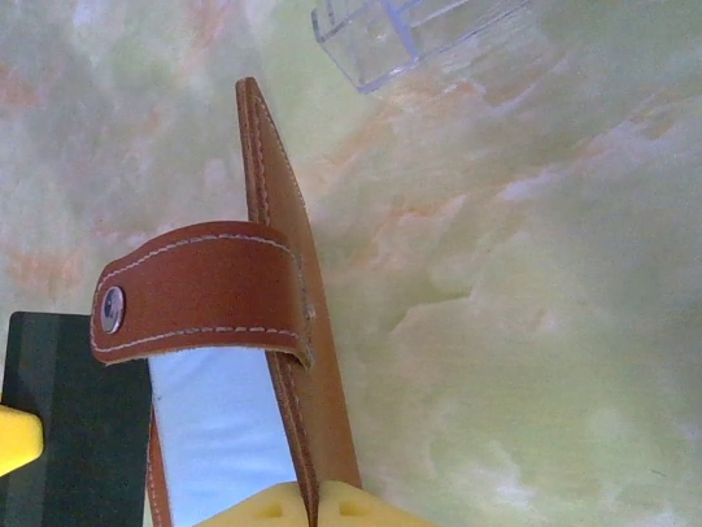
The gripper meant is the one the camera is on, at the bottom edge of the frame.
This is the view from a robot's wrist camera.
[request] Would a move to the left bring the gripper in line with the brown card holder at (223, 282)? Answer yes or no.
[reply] Yes
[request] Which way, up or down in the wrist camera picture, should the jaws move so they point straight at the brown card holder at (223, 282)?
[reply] Up
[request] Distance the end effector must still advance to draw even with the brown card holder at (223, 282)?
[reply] 1.0 centimeters
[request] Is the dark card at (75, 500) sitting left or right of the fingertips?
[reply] Left
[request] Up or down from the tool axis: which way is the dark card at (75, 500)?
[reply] Down
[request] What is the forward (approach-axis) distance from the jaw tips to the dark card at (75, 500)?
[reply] 6.5 centimeters
